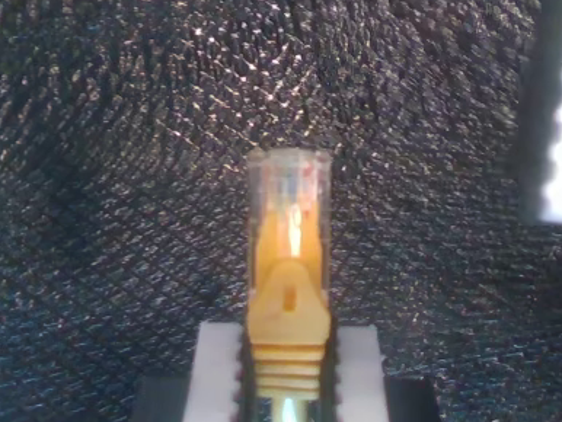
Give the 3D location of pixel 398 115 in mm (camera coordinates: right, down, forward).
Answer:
(62, -51, 468)

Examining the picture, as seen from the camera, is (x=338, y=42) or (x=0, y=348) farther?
(x=338, y=42)

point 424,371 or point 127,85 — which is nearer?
point 424,371

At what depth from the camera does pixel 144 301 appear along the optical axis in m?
0.44

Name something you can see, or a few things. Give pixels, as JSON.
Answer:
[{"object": "clear plug", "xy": [290, 198]}, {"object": "orange-yellow boot", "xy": [287, 316]}]

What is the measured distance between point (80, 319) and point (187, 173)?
0.09 m

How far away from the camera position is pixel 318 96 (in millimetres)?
470

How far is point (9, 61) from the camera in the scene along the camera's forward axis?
46.8 centimetres

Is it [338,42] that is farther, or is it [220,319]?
[338,42]

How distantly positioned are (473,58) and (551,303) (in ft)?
0.44

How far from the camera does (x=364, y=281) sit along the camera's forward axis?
44.5 centimetres

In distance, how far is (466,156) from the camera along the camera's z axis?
0.46 meters

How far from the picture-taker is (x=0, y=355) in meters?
0.43

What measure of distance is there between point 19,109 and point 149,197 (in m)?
0.08

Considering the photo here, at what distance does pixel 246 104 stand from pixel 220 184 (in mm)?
46

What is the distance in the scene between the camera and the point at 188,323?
1.434 feet

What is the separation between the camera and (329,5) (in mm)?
483

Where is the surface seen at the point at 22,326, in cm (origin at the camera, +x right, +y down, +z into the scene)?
(-12.4, 5.5, 43.6)
